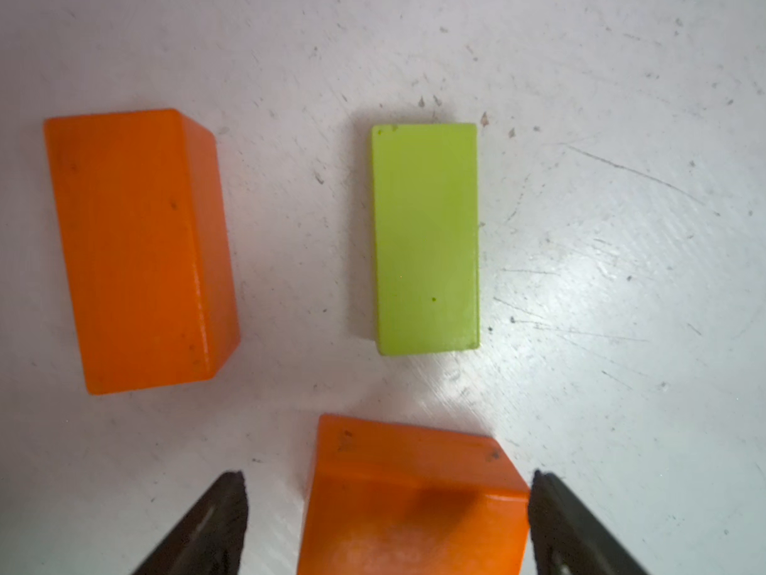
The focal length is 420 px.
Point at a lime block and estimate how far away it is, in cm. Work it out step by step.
Pixel: (425, 237)
Edges: (374, 240), (478, 238)
Size in the image = sqrt((478 - 374)**2 + (240 - 238)**2) = 104 px
Physical size ~ 2.9 cm
Depth = focal length * physical size / size in the image = 420 * 2.9 / 104 = 11.7 cm
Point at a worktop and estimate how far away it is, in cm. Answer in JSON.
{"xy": [561, 279], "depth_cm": 13.9}
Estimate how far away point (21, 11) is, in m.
0.115
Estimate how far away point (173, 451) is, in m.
0.130
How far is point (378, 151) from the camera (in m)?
0.114
